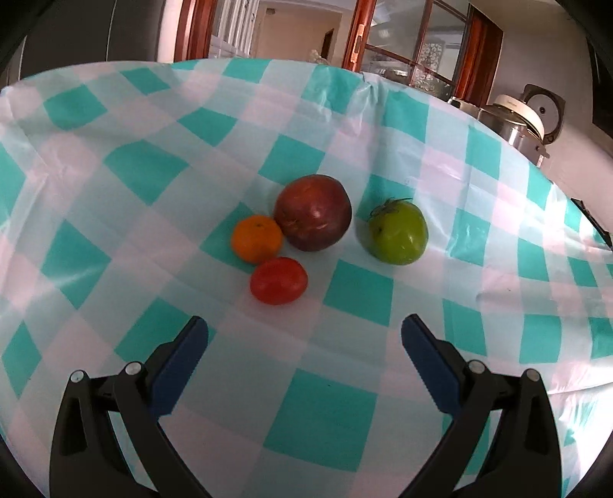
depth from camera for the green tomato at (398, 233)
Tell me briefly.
Around 20.1 centimeters.
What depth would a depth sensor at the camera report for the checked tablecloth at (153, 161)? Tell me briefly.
It's roughly 15.8 centimeters from the lens.
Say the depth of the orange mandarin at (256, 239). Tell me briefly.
Estimated at 18.7 centimeters.
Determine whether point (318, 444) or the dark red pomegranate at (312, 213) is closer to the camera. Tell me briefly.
Point (318, 444), by the look of it.
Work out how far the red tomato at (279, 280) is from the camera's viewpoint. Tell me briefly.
I'd estimate 16.3 centimeters.
